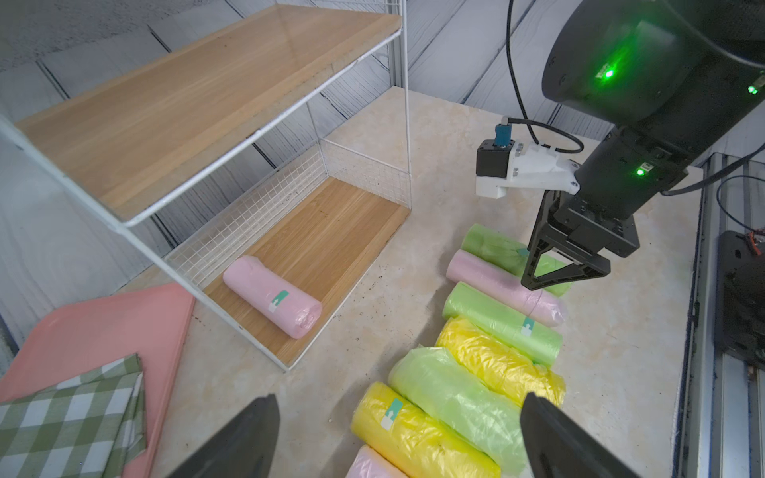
1. I'm aiming for the yellow roll at (413, 430): left or right from here?
right
2. Checking: how far is the yellow roll at (413, 430) from my camera right now?
245 mm
3. Which direction, up or down in its own view, must the hand go to point right at the yellow roll at (413, 430)?
down
